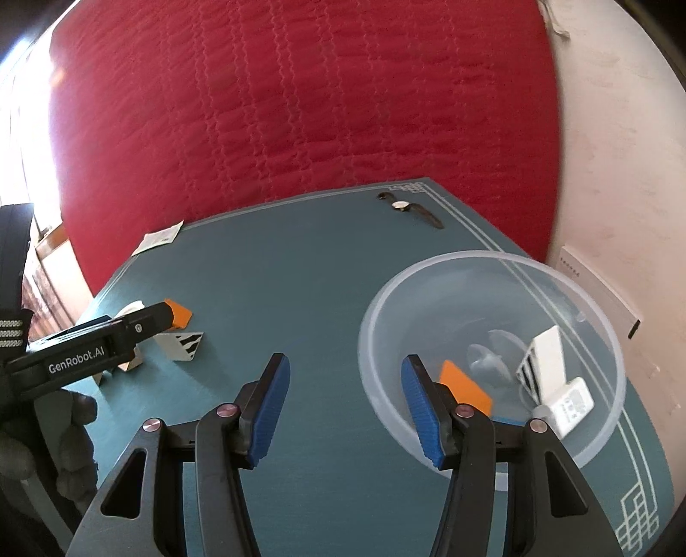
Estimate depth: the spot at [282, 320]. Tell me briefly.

Around 26.4cm.

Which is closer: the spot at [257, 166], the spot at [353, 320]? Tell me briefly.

The closer one is the spot at [353, 320].

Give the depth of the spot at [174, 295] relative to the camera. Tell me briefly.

The camera is 33.6cm from the spot at [174, 295].

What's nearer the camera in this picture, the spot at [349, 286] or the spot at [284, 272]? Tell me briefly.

Should be the spot at [349, 286].

